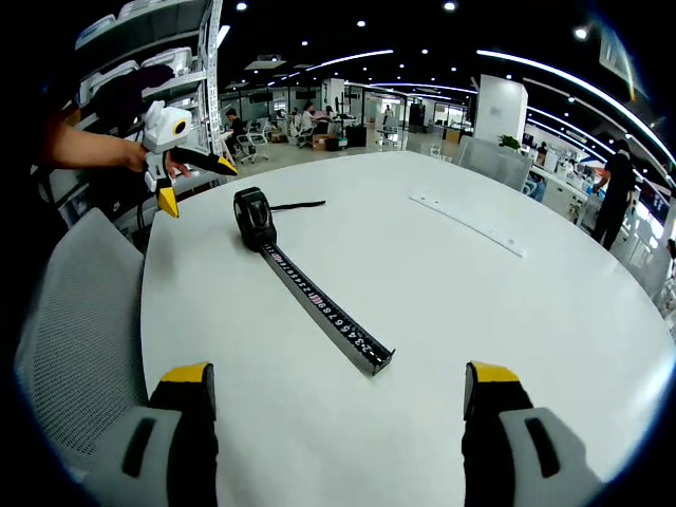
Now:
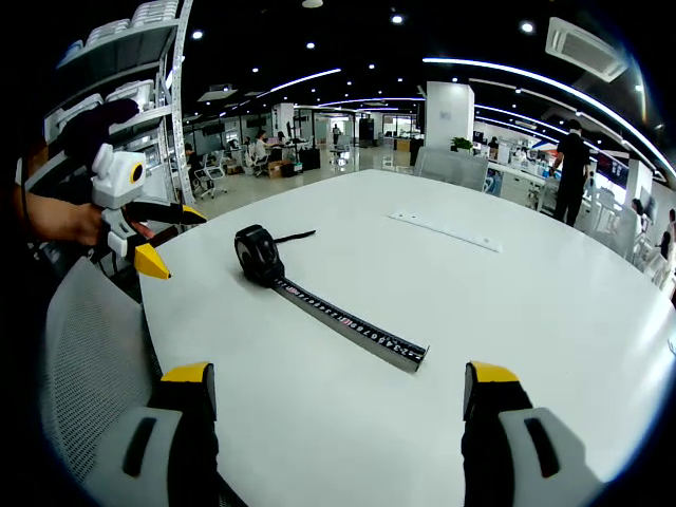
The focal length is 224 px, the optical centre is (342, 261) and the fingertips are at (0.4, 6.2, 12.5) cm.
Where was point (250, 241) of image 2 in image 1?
[244, 202]
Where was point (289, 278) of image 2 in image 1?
[279, 245]
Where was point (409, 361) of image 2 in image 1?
[367, 362]
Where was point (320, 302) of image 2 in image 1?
[298, 274]
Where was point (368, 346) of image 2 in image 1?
[330, 333]
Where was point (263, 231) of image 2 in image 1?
[259, 194]
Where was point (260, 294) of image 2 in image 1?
[247, 256]
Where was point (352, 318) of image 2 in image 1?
[323, 297]
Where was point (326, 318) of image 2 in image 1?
[298, 292]
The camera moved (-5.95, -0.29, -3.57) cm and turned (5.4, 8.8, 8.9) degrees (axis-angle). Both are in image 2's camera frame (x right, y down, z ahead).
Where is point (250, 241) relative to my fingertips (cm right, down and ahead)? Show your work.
In image 1: (244, 202)
Lens distortion: too large to triangulate
Depth by eye: about 31.1 cm
Right of the camera: about -13.5 cm
Down from the camera: about -2.9 cm
From the fingertips = (right, down, depth) - fingertips = (-13.5, -2.9, 31.1) - (0.4, 6.2, 12.5) = (-13.9, -9.1, 18.6) cm
Between the fingers? no
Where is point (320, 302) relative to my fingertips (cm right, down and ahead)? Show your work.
In image 1: (298, 274)
Lens distortion: small
Corrected for the turn = (298, 274) rotated by (-5.4, -8.8, -8.9) degrees = (265, 306)
Shift in x = 265 - 320 = -55 px
Pixels from centre = 265 - 342 = -77 px
Depth = (focal length * move right - pixels from centre * move ahead) / shift = (224 * (-5.95) - (-77) * (-3.57)) / (-55) = (-1332.8 - 274.89) / (-55) = -1607.69 / (-55) = 29.2 cm
Right of the camera: about -2.9 cm
Down from the camera: about 5.5 cm
From the fingertips = (right, down, depth) - fingertips = (-2.9, 5.5, 29.2) - (0.4, 6.2, 12.5) = (-3.3, -0.7, 16.7) cm
Between the fingers? no
